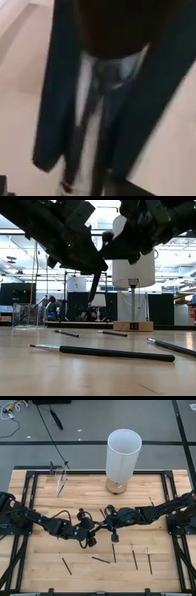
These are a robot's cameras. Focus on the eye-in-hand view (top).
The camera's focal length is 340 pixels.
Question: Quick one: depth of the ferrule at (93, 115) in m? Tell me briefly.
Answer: In this image, the depth of the ferrule at (93, 115) is roughly 0.079m.

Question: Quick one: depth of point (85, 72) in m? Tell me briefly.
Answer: In this image, the depth of point (85, 72) is roughly 0.076m.

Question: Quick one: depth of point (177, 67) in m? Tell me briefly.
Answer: In this image, the depth of point (177, 67) is roughly 0.085m.

